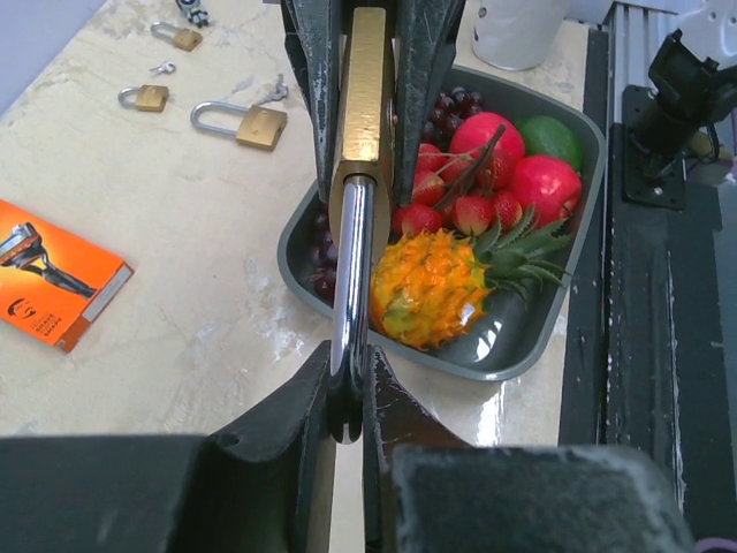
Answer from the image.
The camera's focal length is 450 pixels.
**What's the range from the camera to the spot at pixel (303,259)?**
0.434 m.

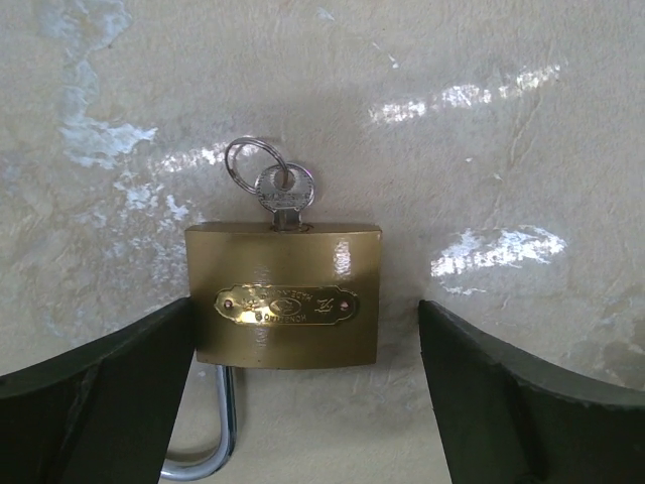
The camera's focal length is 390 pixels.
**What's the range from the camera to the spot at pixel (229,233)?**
0.128 m.

